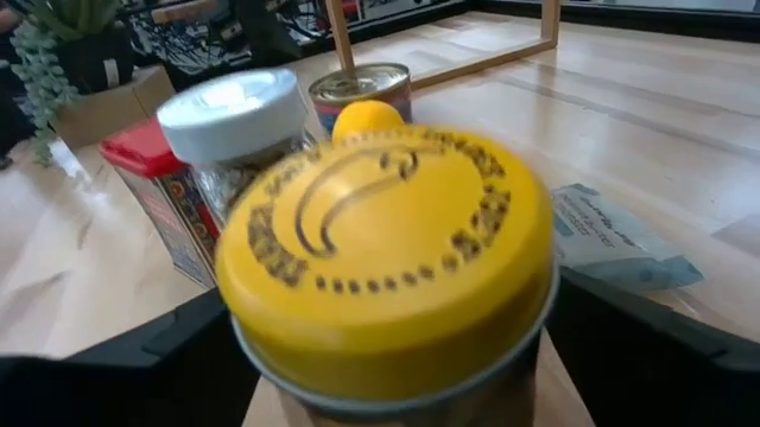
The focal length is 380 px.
If someone denied that the yellow-lidded jar at pixel (362, 233) is farther from the camera than the white-lidded jar at pixel (230, 122), would they be right or wrong? -> right
Suppose a pointer is wrongly resting on the white-lidded jar at pixel (230, 122) instead of the yellow-lidded jar at pixel (362, 233). To fix it, should it slide left or right in the picture? -> right
After rotating the image 180 degrees, would the yellow-lidded jar at pixel (362, 233) be shown lower than the white-lidded jar at pixel (230, 122)? -> no
Would a coin placed midway between the yellow-lidded jar at pixel (362, 233) and the white-lidded jar at pixel (230, 122) be on the right of the white-lidded jar at pixel (230, 122) in the photo? -> yes
